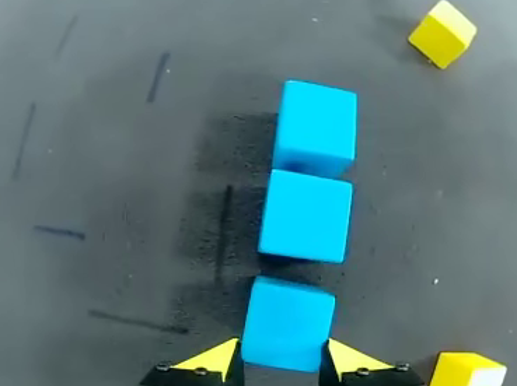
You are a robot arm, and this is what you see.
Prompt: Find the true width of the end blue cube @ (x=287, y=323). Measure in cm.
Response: roughly 3.2 cm

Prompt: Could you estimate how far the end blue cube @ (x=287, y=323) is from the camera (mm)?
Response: The depth is 104 mm.

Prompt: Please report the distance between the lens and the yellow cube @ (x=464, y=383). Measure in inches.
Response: That's 4.3 in.

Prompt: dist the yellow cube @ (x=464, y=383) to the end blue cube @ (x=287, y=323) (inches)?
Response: Looks like 3.8 in.

